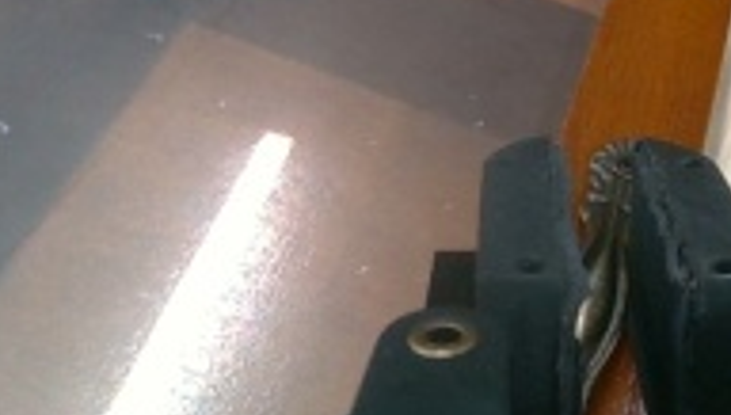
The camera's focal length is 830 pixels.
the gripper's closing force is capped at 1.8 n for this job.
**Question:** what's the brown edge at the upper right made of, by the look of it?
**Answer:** wood, by the look of it

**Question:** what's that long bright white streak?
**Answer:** it's a reflection of light on the shiny surface.

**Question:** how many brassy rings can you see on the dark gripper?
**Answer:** just one

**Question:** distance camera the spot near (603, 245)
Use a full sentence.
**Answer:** As far as I can tell, the spot near (603, 245) is 0.10 m from the camera.

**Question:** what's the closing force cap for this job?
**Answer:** the closing force is capped at 1.8 n.

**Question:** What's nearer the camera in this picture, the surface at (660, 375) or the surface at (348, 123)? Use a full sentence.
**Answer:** In the comparison between the surface at (660, 375) and the surface at (348, 123), the closer to the camera is the surface at (660, 375).

